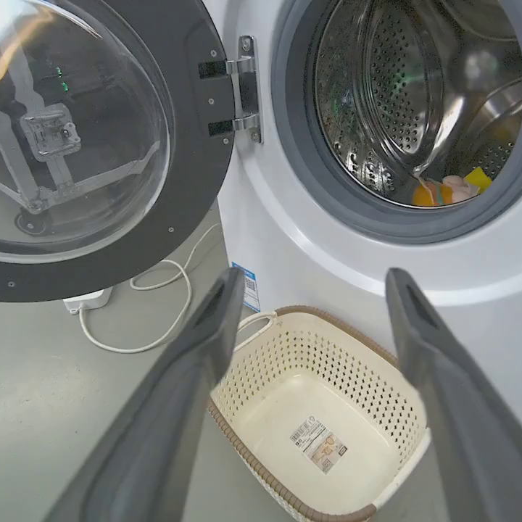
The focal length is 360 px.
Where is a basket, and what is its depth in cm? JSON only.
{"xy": [317, 410], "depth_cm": 62.0}
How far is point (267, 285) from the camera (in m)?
0.69
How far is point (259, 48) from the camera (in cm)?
46.3
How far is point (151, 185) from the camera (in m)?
0.43
